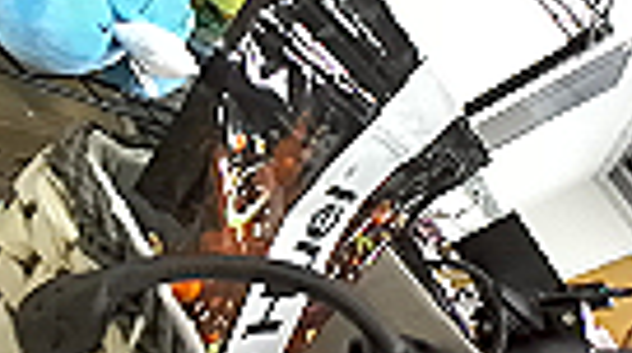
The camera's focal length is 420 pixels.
Say how far the surface at (532, 123) is from the surface at (592, 90). In m, please. Leave out the unit.
0.29
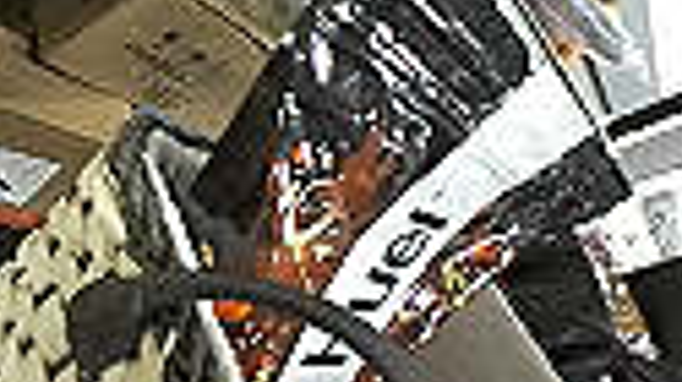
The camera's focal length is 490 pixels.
Say how far the surface at (8, 24) is from the surface at (79, 150). In m, please. Leave out the unit.
0.12
